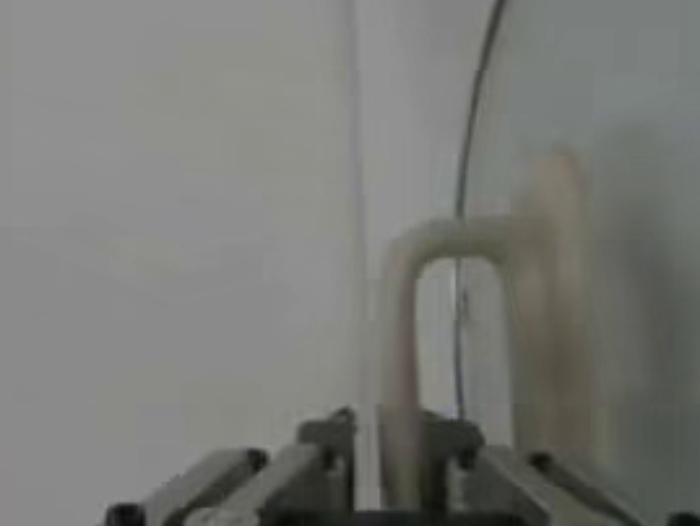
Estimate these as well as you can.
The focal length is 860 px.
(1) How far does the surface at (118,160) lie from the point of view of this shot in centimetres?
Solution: 50.3cm
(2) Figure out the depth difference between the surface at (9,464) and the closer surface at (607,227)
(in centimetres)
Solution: 25.8cm
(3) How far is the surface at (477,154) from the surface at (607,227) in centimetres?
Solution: 10.2cm
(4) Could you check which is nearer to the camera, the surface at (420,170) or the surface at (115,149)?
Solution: the surface at (420,170)
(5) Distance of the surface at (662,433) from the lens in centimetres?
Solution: 25.6cm
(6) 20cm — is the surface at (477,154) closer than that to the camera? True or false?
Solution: false
